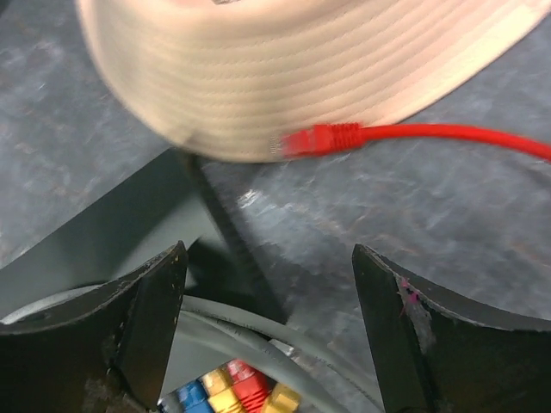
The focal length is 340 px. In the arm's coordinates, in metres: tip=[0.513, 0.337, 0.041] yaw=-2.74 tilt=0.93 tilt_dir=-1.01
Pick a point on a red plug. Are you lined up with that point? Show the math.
Red plug: pixel (250, 386)
Spot straight below the gripper: (279, 250)
Gap right in the picture: about -0.011 m
Gap up in the picture: about -0.063 m
Picture right, in the arm's axes = (cos(yaw), sin(yaw)) = (cos(-2.74), sin(-2.74)) = (-0.920, -0.391)
Picture up, in the arm's axes = (-sin(yaw), cos(yaw)) = (0.391, -0.920)
Move = gap right * picture right + gap up * picture up = -0.011 * (-0.920, -0.391) + (-0.063) * (0.391, -0.920) = (-0.015, 0.062) m
Target = tip + move = (0.513, 0.337) + (-0.015, 0.062) = (0.498, 0.399) m
Length of the move = sqrt((-0.015)^2 + 0.062^2) = 0.064 m
Lined up (within 0.02 m)? 0.064 >= 0.02, so no
